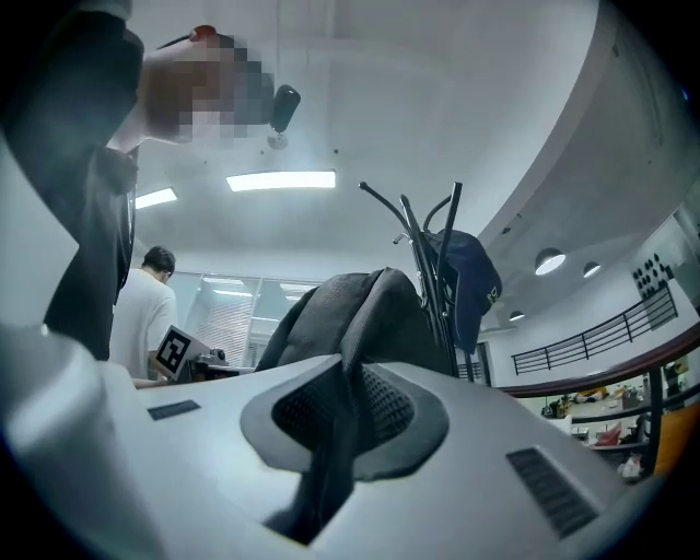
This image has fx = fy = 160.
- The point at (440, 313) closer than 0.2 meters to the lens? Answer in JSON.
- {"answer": false}
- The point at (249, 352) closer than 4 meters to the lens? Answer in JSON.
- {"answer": true}
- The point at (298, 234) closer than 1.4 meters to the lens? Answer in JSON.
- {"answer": false}
